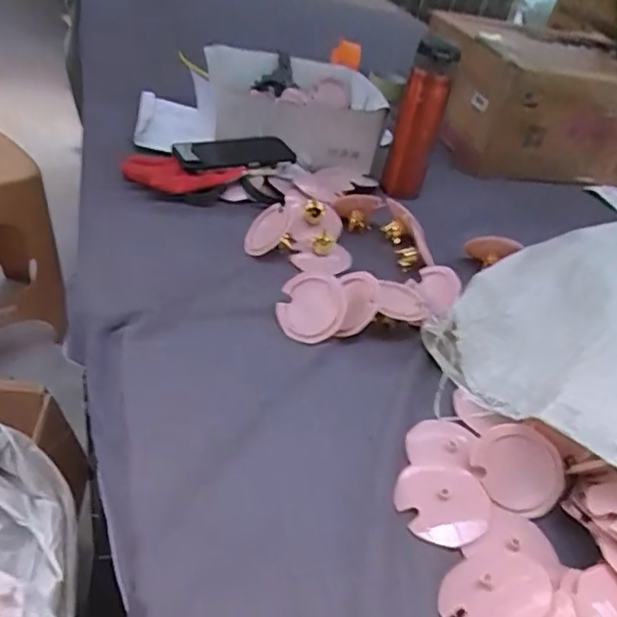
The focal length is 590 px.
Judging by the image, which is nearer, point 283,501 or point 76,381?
point 283,501

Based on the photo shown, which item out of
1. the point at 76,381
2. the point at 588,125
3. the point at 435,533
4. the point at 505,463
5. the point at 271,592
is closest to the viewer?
the point at 271,592

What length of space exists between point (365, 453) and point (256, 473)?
3.78 inches

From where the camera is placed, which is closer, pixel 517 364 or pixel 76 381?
pixel 517 364

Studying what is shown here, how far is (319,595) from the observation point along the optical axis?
40.2 centimetres

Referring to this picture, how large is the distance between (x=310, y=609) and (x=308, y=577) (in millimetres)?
20

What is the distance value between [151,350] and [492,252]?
0.461 m

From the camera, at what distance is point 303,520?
17.61 inches

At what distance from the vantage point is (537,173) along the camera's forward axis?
3.561ft

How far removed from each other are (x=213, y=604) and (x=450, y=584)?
16.8cm

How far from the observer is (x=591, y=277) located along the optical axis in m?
0.617

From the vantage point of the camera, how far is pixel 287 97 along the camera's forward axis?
1100mm

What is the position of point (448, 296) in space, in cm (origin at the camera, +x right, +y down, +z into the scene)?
(15.5, -1.4, 64.9)

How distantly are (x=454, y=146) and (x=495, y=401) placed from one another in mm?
604

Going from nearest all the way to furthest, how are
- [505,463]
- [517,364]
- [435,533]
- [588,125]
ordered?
[435,533], [505,463], [517,364], [588,125]

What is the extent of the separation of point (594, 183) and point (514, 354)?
69.2 cm

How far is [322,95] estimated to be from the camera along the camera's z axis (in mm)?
1055

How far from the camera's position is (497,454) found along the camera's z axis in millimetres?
505

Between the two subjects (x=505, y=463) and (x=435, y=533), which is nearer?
(x=435, y=533)

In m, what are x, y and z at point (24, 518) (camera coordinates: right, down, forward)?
(-0.315, 0.233, 0.650)

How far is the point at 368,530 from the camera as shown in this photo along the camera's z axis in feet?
1.472

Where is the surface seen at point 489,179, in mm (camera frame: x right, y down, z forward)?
(330, -235, 1068)

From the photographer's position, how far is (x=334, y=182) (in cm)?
100.6
